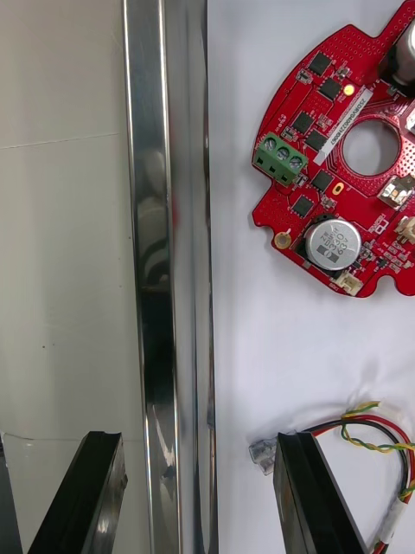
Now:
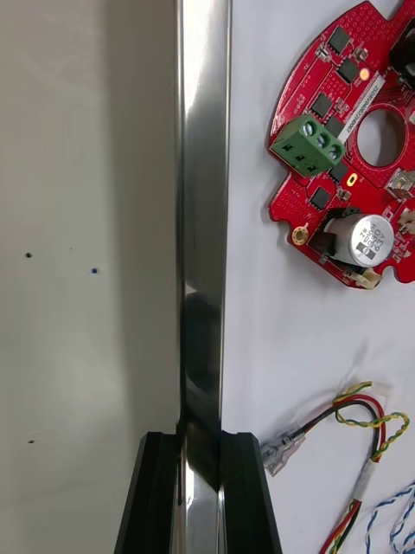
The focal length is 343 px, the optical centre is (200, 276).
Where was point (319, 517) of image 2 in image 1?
out of view
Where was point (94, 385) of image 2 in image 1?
out of view
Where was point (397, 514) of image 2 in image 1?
out of view
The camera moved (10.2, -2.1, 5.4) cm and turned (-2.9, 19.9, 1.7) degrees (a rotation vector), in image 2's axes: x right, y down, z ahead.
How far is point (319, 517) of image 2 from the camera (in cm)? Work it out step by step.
Same point in image 1: out of view, so can't triangulate
Estimated depth ≈ 18.4 cm
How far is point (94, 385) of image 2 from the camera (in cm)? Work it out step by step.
Same point in image 1: out of view, so can't triangulate
Estimated depth ≈ 11.4 cm
